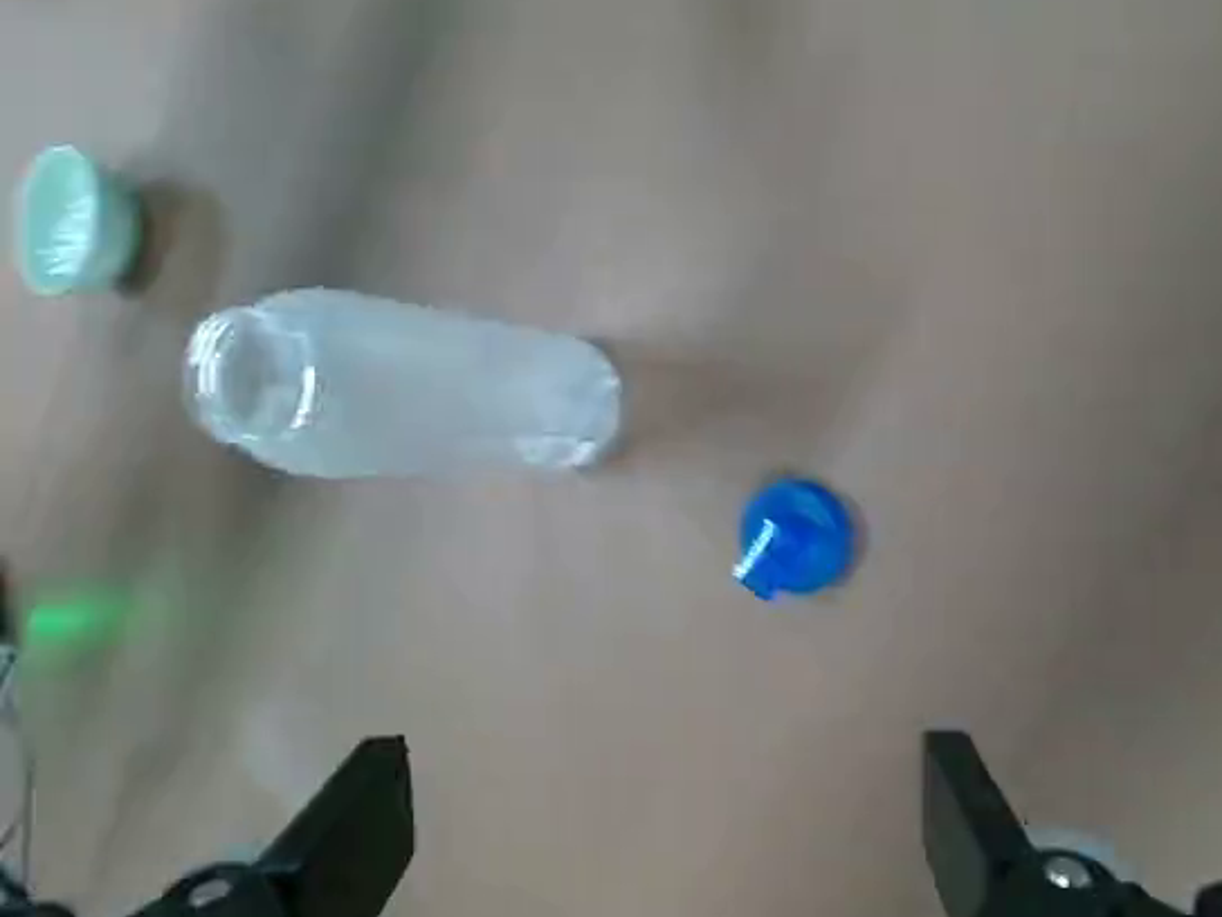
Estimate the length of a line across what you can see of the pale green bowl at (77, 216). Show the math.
Real size ~ 12.7 cm
Endpoints: (77, 149), (77, 291)
Apparent size = 291 - 149 = 142 px
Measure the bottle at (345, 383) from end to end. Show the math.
Real size ~ 23.8 cm
Endpoints: (185, 383), (618, 383)
Apparent size = 618 - 185 = 433 px
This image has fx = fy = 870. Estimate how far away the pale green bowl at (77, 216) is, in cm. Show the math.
Distance from the camera = focal length * real size / apparent size = 870 * 12.7 / 142 = 77.8 cm
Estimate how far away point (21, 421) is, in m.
0.90
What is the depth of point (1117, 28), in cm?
43.1
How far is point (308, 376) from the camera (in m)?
0.37
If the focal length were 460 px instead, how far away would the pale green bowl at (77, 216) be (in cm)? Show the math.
Distance from the camera = focal length * real size / apparent size = 460 * 12.7 / 142 = 41.1 cm
